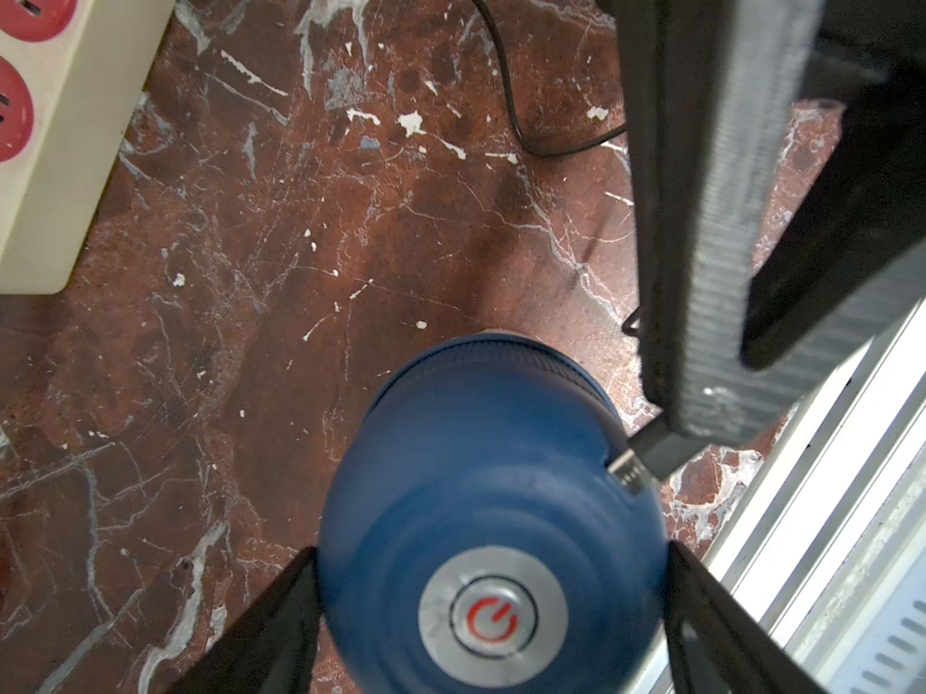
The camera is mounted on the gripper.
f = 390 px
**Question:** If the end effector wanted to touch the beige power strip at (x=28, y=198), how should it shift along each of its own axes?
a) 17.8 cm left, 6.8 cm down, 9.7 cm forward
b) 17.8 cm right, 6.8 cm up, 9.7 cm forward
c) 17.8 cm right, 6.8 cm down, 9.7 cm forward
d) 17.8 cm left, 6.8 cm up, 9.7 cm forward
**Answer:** d

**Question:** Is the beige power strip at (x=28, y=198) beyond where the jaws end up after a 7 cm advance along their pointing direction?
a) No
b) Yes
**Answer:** b

